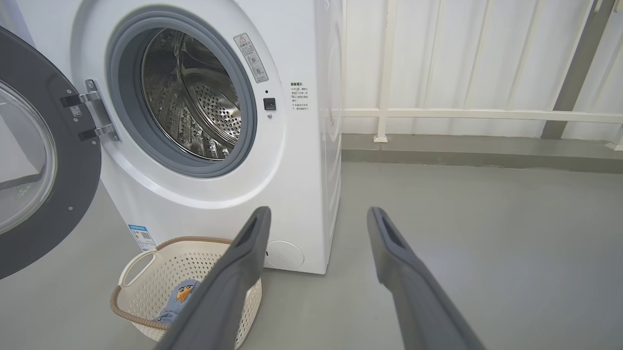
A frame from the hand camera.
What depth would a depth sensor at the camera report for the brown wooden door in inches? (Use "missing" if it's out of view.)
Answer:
missing
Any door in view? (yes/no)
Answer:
Yes
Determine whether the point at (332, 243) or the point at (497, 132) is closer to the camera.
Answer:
The point at (332, 243)
